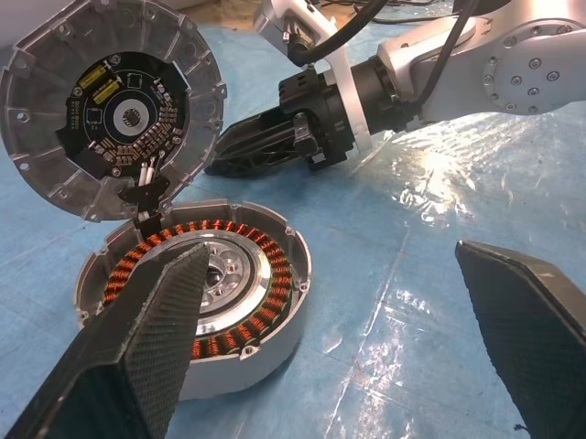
- Compute the depth of point (315, 111) in camera coordinates. Roughly is fine.
- 224 millimetres
- Say which is more distant from the camera: point (507, 270) or point (444, 146).
- point (444, 146)
- I want to know how far point (212, 101) is from the camera. Roughly is fine.
- 157 millimetres
- What distance separates point (385, 347) from the camera? Roughly is fine.
- 159 millimetres
- the depth at point (31, 320)? Roughly is fine.
- 161 millimetres
- how far away is point (320, 381) from the camera in this shot
Roughly is fine.
- 147 millimetres
- Let me check the distance from point (31, 320) to point (212, 101). Roughly is fine.
- 130 millimetres
